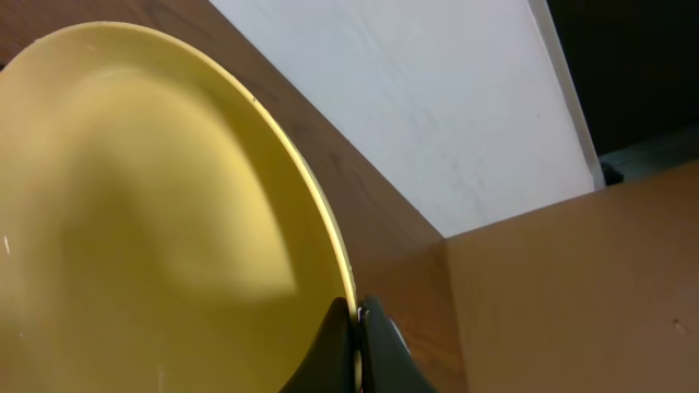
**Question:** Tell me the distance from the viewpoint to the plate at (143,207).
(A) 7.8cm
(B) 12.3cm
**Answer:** B

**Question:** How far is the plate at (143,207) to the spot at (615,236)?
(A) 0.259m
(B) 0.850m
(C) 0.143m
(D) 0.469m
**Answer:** B

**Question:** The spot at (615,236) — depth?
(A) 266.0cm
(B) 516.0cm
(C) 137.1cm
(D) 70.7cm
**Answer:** D

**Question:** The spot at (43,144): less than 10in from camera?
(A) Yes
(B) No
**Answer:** A

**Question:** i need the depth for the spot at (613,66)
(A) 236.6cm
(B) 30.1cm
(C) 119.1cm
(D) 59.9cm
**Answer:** D

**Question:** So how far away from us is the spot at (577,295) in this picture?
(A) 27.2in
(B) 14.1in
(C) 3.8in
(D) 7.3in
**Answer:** A

